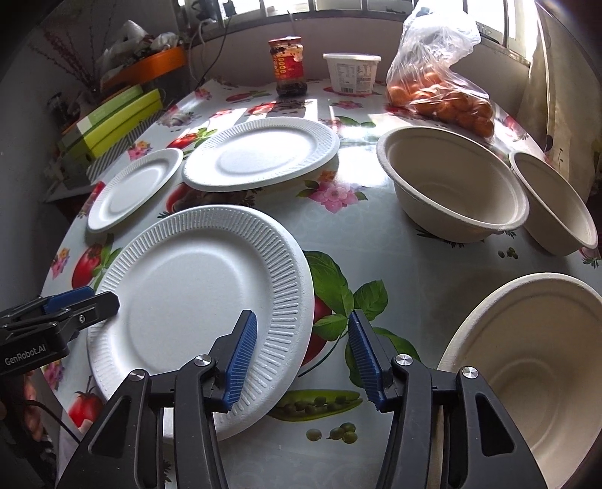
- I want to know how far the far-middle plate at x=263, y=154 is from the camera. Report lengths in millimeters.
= 238
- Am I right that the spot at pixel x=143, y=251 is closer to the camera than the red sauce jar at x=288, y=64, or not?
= yes
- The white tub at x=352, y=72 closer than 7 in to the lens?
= no
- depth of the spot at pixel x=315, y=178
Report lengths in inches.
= 8.2
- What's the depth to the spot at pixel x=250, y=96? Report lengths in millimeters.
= 447
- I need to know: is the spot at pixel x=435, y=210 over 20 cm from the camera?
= no
